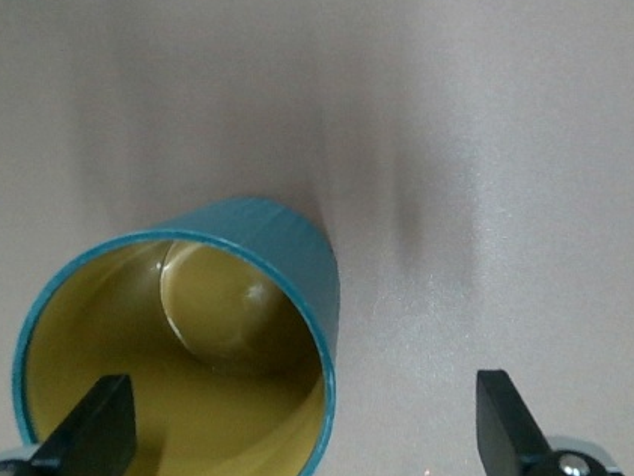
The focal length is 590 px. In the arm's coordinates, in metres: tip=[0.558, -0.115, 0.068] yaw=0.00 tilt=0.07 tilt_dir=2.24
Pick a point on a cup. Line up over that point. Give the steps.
Cup: pixel (211, 305)
Spot straight below the gripper: (323, 309)
Offset right in the image: about -0.043 m
Offset up in the image: about 0.005 m
Image right, in the arm's axes = (cos(yaw), sin(yaw)) = (cos(0.00), sin(0.00)) = (1.000, 0.000)
Image up, in the arm's axes = (-sin(yaw), cos(yaw)) = (0.000, 1.000)
Move = offset right * image right + offset up * image up = -0.043 * (1.000, 0.000) + 0.005 * (0.000, 1.000) = (-0.043, 0.005) m
New position = tip + move = (0.558, -0.115) + (-0.043, 0.005) = (0.515, -0.110) m
Length of the move = sqrt((-0.043)^2 + 0.005^2) = 0.043 m
Lined up to begin with (within 0.02 m)? 0.043 >= 0.02, so no
